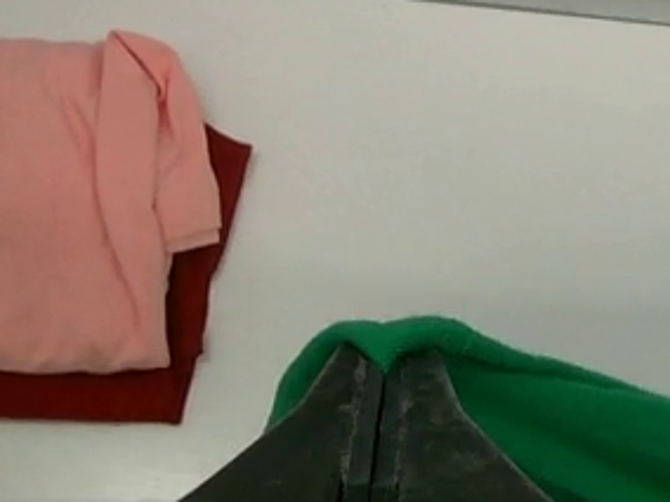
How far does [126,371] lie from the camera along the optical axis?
1.779ft

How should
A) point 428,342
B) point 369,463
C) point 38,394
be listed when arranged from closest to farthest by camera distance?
point 369,463
point 428,342
point 38,394

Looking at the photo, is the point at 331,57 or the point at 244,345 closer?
the point at 244,345

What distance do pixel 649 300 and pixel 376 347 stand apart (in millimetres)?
478

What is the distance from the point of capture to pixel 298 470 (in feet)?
0.30

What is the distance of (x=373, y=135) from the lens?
2.032ft

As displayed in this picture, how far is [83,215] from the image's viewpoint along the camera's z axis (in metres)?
0.55

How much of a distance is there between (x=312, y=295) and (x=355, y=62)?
17.3 centimetres

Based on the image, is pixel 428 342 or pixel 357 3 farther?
pixel 357 3

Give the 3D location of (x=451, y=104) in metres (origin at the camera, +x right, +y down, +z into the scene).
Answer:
(0.081, -0.100, 0.627)

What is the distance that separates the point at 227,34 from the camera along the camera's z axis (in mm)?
651

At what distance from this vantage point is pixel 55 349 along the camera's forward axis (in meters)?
0.53

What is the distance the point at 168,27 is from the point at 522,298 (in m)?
0.31

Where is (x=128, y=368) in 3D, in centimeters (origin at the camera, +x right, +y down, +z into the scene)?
(-11.5, 6.6, 53.4)

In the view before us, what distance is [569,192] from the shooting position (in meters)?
0.60

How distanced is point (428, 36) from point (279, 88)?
11.2 centimetres

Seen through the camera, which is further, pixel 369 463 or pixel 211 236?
pixel 211 236

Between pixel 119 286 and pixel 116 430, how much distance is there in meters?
0.09

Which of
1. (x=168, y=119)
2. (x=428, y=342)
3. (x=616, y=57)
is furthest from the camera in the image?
(x=616, y=57)

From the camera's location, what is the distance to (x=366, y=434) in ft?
0.33

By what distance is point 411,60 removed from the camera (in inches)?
25.22

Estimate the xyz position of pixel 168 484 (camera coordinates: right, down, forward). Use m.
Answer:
(-0.094, 0.133, 0.539)

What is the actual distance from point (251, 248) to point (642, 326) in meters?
0.25
